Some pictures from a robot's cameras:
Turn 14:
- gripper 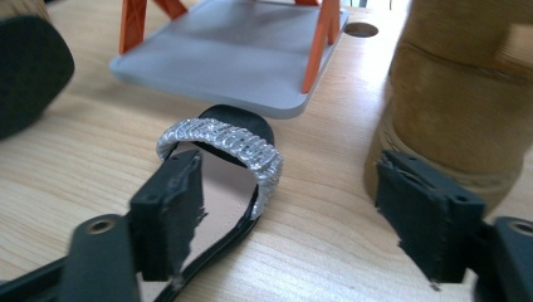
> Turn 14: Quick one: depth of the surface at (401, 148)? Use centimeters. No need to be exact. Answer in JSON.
{"estimate_cm": 17}
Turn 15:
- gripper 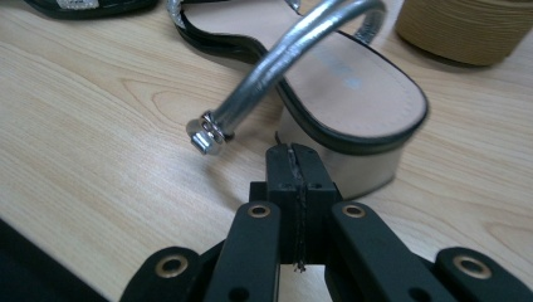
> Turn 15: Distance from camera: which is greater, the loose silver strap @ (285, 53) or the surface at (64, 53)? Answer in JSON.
{"estimate": "surface at (64, 53)"}
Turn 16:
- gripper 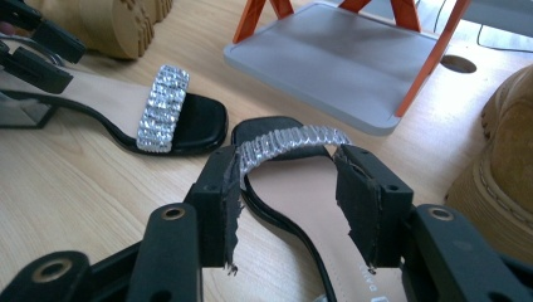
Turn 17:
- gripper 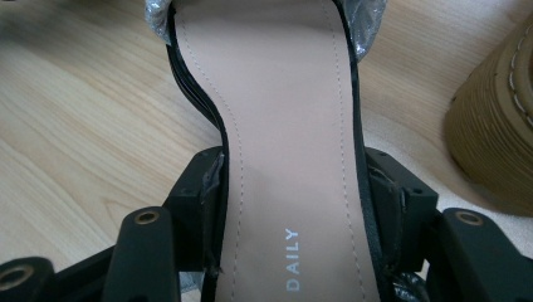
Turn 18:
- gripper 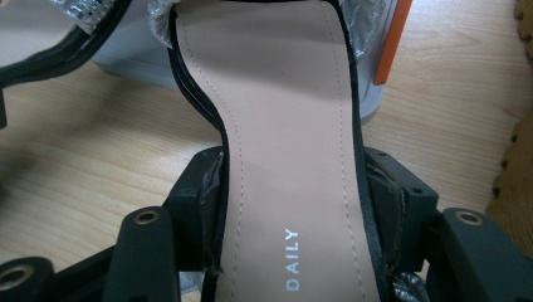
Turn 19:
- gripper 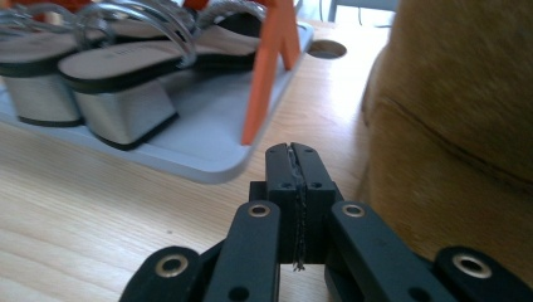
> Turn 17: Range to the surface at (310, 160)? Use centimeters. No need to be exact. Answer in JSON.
{"estimate_cm": 8}
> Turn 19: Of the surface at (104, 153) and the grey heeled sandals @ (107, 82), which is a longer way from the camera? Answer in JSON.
{"estimate": "surface at (104, 153)"}
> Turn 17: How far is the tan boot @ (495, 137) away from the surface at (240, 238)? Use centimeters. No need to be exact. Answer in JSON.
{"estimate_cm": 12}
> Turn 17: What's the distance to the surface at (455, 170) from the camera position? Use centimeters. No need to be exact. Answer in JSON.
{"estimate_cm": 15}
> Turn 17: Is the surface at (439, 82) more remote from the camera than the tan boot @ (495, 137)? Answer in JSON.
{"estimate": true}
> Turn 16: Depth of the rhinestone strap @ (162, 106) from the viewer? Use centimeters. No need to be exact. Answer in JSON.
{"estimate_cm": 24}
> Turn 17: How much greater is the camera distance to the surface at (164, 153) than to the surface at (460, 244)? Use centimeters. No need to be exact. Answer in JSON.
{"estimate_cm": 12}
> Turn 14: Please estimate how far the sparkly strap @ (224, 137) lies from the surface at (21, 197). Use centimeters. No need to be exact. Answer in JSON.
{"estimate_cm": 17}
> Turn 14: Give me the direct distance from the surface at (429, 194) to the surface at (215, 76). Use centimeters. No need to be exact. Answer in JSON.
{"estimate_cm": 27}
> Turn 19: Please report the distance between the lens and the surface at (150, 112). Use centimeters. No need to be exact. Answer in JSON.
{"estimate_cm": 19}
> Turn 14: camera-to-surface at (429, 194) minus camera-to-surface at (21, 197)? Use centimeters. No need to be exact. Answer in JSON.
{"estimate_cm": -14}
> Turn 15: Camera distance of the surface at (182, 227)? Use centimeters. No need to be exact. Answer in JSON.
{"estimate_cm": 13}
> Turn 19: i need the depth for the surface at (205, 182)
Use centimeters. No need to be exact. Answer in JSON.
{"estimate_cm": 18}
